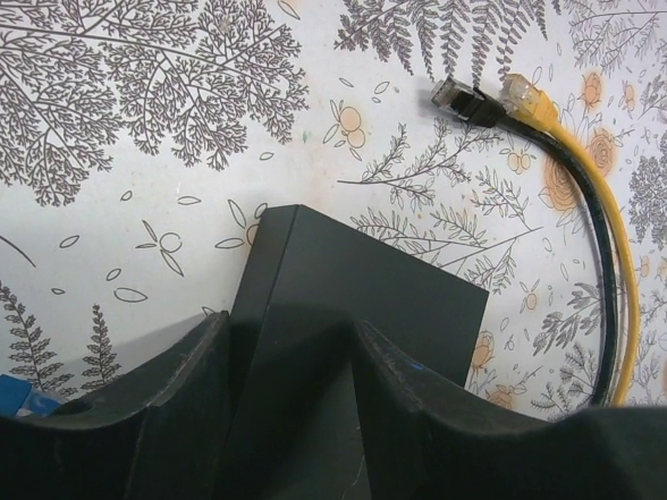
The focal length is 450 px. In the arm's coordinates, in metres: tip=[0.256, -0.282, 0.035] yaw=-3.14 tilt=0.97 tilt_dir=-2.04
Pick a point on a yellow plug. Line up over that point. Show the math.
Yellow plug: at (526, 104)
Spot straight below the gripper: (291, 329)
Offset right in the picture ≈ 0.120 m
Offset up in the picture ≈ 0.094 m
Picture right, in the arm's axes = (cos(yaw), sin(yaw)) = (cos(-3.14), sin(-3.14)) = (-1.000, -0.002)
Picture up, in the arm's axes = (-sin(yaw), cos(yaw)) = (0.002, -1.000)
Move = offset right · picture right + offset up · picture up = 0.120 · (-1.000, -0.002) + 0.094 · (0.002, -1.000) = (-0.120, -0.094) m
New position = tip + move = (0.256, -0.282) + (-0.120, -0.094) = (0.136, -0.376) m
Distance to move = √((-0.120)² + (-0.094)²) = 0.152 m
Lined up already (within 0.02 m)? 0.152 ≥ 0.02, so no
